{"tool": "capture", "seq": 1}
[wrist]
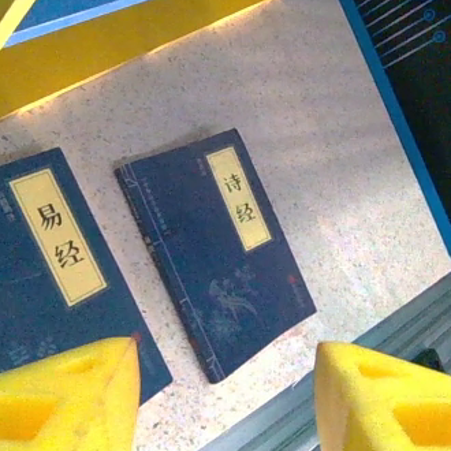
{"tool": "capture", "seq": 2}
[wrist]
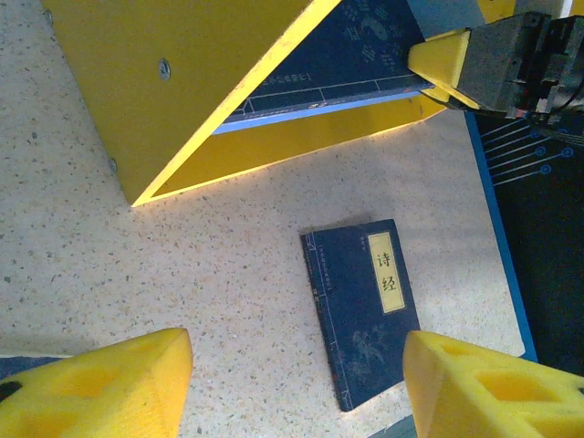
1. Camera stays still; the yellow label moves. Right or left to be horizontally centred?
left
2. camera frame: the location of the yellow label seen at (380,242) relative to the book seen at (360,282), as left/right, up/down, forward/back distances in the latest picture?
0.028 m right, then 0.044 m up, then 0.023 m forward
